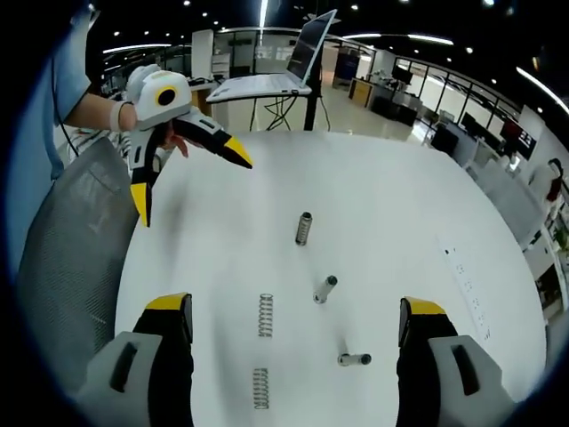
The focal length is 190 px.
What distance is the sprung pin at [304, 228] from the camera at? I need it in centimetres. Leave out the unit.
24
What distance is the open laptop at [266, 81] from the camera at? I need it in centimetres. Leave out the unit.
48
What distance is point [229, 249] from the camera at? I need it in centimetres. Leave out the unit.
25
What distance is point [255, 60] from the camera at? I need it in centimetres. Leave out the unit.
401
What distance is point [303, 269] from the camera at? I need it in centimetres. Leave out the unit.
24
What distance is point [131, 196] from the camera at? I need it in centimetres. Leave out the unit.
27
